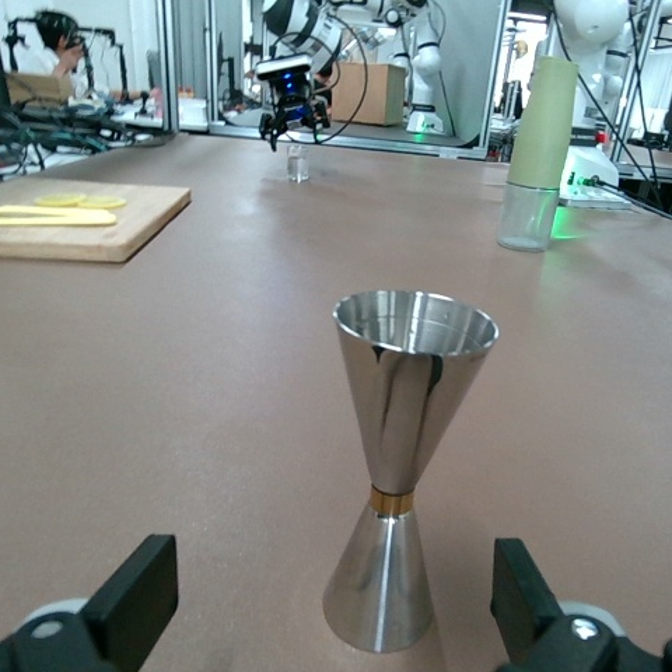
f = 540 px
**Question:** Which way is the jigger @ 409,391, left or right of the gripper jaws?
**Answer:** Right.

**Question:** To have my jaws aim straight at the jigger @ 409,391, which way in my camera view: up or down?
**Answer:** Up.

